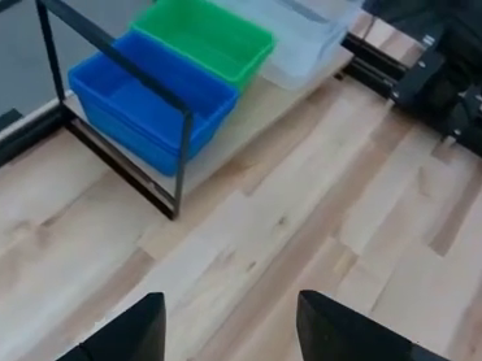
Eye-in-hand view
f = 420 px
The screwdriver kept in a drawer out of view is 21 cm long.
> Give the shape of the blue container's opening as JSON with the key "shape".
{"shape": "rectangular"}
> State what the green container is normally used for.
It is normally used for holding and sorting small items.
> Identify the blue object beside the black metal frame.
It is an open plastic bin.
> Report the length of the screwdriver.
21 cm
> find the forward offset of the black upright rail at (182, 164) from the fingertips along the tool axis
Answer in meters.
~0.318 meters
